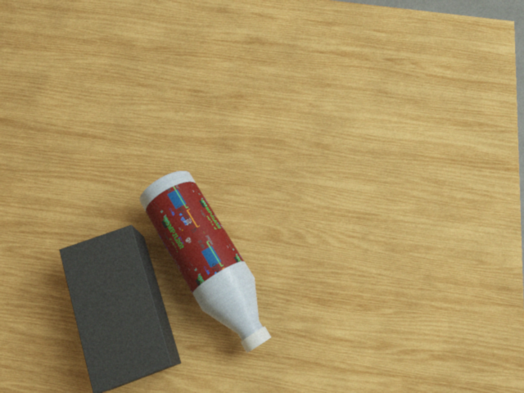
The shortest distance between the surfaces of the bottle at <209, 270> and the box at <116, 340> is 1.8 cm.
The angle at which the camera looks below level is 72 degrees.
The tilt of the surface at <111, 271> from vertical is 90 degrees.
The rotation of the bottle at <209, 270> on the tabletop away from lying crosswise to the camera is 58 degrees.
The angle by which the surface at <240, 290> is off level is 35 degrees.
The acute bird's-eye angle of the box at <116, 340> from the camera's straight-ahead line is 21 degrees.
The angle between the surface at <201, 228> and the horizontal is 21 degrees.
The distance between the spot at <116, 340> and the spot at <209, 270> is 11.3 cm.
